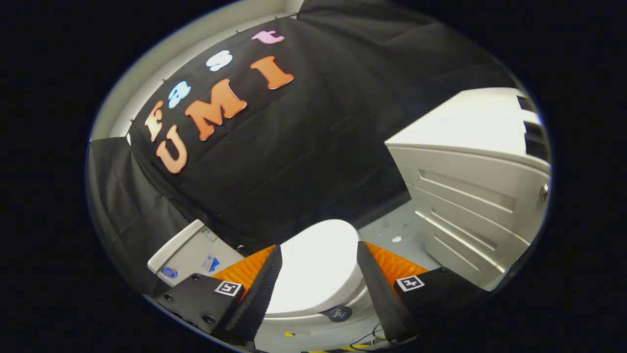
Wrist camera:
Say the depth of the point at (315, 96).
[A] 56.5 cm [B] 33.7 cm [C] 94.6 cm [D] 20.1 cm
C
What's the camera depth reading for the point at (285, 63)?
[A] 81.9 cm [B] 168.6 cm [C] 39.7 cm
A
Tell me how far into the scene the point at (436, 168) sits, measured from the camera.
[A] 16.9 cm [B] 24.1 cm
B
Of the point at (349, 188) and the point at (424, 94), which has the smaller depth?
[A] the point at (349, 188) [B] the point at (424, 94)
B
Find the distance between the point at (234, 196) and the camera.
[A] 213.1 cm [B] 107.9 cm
B
